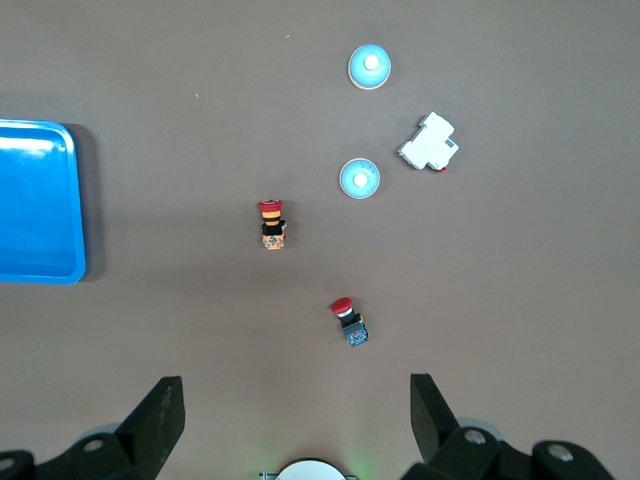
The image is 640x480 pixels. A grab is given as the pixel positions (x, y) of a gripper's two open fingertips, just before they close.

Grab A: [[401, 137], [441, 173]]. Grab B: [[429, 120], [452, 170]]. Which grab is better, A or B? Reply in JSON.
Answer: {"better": "A", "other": "finger_hits_object"}

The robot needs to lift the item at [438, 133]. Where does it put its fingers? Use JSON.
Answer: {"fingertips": [[412, 122], [457, 153]]}

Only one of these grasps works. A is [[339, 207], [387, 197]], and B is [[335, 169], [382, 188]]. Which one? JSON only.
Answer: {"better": "B", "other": "slips"}

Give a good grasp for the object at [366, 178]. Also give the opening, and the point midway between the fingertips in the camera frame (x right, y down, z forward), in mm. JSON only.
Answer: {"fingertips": [[344, 198], [374, 156]], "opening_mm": 81, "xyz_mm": [59, -101, 618]}

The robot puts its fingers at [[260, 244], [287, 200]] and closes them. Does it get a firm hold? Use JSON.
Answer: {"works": true}

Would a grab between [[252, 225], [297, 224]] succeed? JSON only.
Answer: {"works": true}

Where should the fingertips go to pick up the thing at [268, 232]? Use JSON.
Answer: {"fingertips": [[257, 224], [291, 223]]}

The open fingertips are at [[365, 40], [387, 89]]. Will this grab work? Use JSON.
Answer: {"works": true}

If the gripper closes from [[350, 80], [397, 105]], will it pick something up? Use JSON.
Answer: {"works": false, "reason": "slips"}

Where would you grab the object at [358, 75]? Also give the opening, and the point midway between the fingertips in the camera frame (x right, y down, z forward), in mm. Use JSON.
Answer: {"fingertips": [[344, 57], [393, 79]], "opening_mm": 82, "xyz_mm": [71, -262, 584]}

